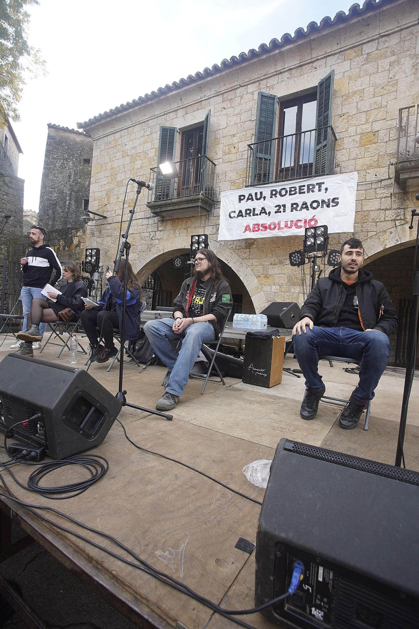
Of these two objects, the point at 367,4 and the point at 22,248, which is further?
the point at 22,248

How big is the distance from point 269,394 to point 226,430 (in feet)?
3.18

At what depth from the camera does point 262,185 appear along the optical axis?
21.4 ft

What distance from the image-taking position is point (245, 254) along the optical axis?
699 centimetres

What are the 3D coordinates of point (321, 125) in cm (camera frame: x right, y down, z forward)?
(221, -372, 625)

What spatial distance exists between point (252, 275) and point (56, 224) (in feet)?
49.4

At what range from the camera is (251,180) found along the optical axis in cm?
674

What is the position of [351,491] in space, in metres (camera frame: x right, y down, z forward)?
(0.31, 0.39, 0.69)

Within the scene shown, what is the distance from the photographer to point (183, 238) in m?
7.86

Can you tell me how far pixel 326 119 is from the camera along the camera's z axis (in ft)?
19.9

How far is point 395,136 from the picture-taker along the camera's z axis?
218 inches

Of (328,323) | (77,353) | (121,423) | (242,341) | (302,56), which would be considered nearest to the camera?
(121,423)

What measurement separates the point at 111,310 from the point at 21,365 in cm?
196

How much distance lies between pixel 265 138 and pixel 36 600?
761cm

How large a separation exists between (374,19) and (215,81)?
3.31 metres

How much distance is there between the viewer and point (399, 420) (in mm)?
2191

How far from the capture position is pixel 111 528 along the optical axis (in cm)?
98

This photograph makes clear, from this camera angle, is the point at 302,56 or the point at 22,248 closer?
the point at 302,56

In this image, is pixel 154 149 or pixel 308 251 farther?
pixel 154 149

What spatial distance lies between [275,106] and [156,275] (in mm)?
5815

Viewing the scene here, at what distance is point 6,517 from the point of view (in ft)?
4.53

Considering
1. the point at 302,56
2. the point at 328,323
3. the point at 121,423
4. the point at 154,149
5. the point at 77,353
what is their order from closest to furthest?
the point at 121,423 → the point at 328,323 → the point at 77,353 → the point at 302,56 → the point at 154,149

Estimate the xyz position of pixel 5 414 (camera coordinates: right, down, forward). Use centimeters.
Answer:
(-101, 50, 157)
